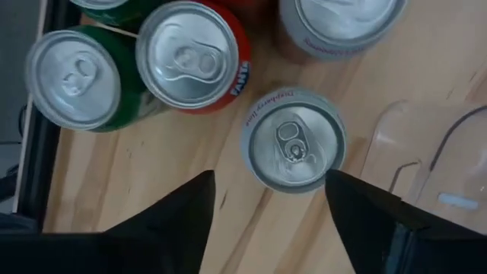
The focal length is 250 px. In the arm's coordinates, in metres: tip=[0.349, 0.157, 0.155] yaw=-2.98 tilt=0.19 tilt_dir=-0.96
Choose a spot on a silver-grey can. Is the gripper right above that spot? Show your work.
Silver-grey can: at (294, 141)
Where the gripper would land: (267, 162)
Error right in the picture ≈ 0.014 m
Error up in the picture ≈ 0.013 m
Picture right, in the arm's axes = (cos(yaw), sin(yaw)) = (cos(-2.98), sin(-2.98)) = (-0.987, -0.161)
Picture up, in the arm's axes = (-sin(yaw), cos(yaw)) = (0.161, -0.987)
Move = error right · picture right + error up · picture up = 0.014 · (-0.987, -0.161) + 0.013 · (0.161, -0.987) = (-0.012, -0.015) m
Target = tip + move = (0.349, 0.157) + (-0.012, -0.015) = (0.337, 0.142) m
Length of the move = √((-0.012)² + (-0.015)²) = 0.019 m
Lined up (within 0.02 m)? 0.019 < 0.02, so yes
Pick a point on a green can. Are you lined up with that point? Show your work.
Green can: at (76, 78)
Where the gripper would land: (267, 162)
Error right in the picture ≈ -0.107 m
Error up in the picture ≈ 0.047 m
Picture right, in the arm's axes = (cos(yaw), sin(yaw)) = (cos(-2.98), sin(-2.98)) = (-0.987, -0.161)
Picture up, in the arm's axes = (-sin(yaw), cos(yaw)) = (0.161, -0.987)
Move = error right · picture right + error up · picture up = -0.107 · (-0.987, -0.161) + 0.047 · (0.161, -0.987) = (0.113, -0.029) m
Target = tip + move = (0.349, 0.157) + (0.113, -0.029) = (0.462, 0.128) m
Length of the move = √(0.113² + (-0.029)²) = 0.117 m
Lined up (within 0.02 m)? 0.117 ≥ 0.02, so no
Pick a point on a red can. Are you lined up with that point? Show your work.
Red can: at (190, 55)
Where the gripper would land: (267, 162)
Error right in the picture ≈ -0.041 m
Error up in the picture ≈ 0.058 m
Picture right, in the arm's axes = (cos(yaw), sin(yaw)) = (cos(-2.98), sin(-2.98)) = (-0.987, -0.161)
Picture up, in the arm's axes = (-sin(yaw), cos(yaw)) = (0.161, -0.987)
Move = error right · picture right + error up · picture up = -0.041 · (-0.987, -0.161) + 0.058 · (0.161, -0.987) = (0.050, -0.051) m
Target = tip + move = (0.349, 0.157) + (0.050, -0.051) = (0.399, 0.106) m
Length of the move = √(0.050² + (-0.051)²) = 0.071 m
Lined up (within 0.02 m)? 0.071 ≥ 0.02, so no
